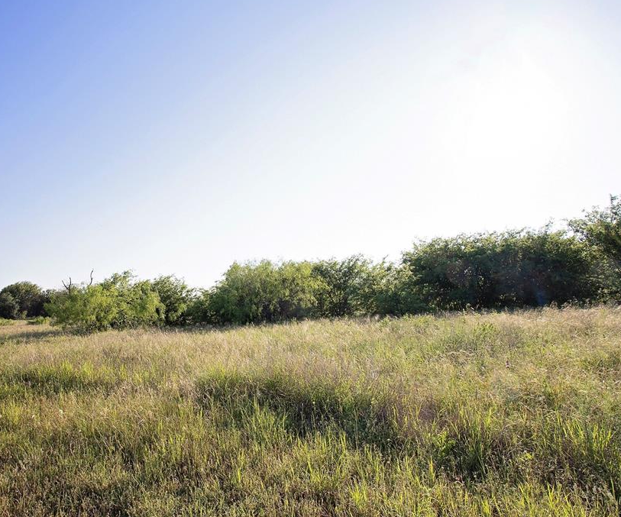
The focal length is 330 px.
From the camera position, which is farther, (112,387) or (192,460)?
(112,387)

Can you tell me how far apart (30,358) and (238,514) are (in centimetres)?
876

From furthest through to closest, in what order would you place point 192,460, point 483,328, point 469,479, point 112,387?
1. point 483,328
2. point 112,387
3. point 192,460
4. point 469,479

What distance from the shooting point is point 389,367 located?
561cm

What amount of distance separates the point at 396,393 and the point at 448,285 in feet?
56.9

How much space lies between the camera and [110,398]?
525 cm

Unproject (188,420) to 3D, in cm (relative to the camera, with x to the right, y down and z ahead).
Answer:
(-150, 201, 423)

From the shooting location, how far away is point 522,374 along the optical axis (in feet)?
15.3

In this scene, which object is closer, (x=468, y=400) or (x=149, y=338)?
(x=468, y=400)

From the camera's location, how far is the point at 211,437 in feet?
12.3

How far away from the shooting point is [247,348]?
7.82 m

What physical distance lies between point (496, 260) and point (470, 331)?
12.7 meters

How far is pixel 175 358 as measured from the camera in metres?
7.49

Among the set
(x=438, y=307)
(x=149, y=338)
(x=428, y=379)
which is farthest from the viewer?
(x=438, y=307)

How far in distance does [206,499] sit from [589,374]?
16.4 ft

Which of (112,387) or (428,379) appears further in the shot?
(112,387)

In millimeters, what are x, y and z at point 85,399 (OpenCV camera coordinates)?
(-3548, 2229, 5461)

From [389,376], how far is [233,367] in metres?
2.66

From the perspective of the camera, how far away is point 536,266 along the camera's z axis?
18.0 m

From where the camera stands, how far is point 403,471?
2948mm

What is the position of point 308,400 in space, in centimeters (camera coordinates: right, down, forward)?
(-1, 196, 466)

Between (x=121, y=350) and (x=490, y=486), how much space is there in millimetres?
8921

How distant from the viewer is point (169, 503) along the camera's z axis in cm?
281
